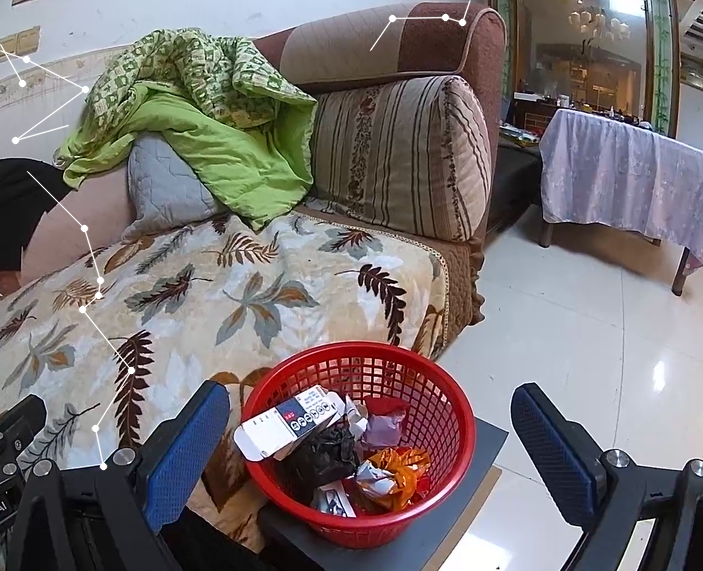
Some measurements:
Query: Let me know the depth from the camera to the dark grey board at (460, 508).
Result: The dark grey board at (460, 508) sits about 13.6 inches away.
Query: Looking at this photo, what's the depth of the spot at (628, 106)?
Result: Roughly 76.8 inches from the viewpoint.
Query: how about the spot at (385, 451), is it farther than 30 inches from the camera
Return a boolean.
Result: false
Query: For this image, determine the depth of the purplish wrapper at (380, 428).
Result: It's about 14.3 inches away.
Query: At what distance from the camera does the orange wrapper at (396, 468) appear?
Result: I'd say 11.4 inches.
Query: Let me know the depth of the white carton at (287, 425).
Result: Its depth is about 11.1 inches.
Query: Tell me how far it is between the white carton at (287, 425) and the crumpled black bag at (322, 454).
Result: It comes to 1.7 inches.
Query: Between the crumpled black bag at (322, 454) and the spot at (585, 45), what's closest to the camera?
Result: That's the crumpled black bag at (322, 454).
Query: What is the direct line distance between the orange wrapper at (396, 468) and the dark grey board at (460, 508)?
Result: Around 5.9 inches.
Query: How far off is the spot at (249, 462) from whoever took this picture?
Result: I'd say 9.5 inches.
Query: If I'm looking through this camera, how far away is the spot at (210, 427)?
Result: Its depth is about 3.8 inches.
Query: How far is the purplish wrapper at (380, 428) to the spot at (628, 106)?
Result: I'd say 133.5 inches.
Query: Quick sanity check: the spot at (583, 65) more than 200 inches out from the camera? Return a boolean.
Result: false
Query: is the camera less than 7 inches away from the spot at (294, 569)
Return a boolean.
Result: false
